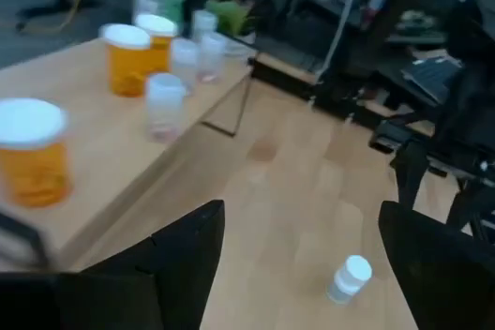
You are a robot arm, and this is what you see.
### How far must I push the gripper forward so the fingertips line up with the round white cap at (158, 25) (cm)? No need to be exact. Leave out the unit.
28

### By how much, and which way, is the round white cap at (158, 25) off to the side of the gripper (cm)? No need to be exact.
14 to the left

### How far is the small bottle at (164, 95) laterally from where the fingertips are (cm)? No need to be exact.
11 to the left

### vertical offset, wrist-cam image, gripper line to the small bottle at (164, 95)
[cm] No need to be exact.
2 up

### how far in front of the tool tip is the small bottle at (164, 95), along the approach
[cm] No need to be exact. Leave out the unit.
19

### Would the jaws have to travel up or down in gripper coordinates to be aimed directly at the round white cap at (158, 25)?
up

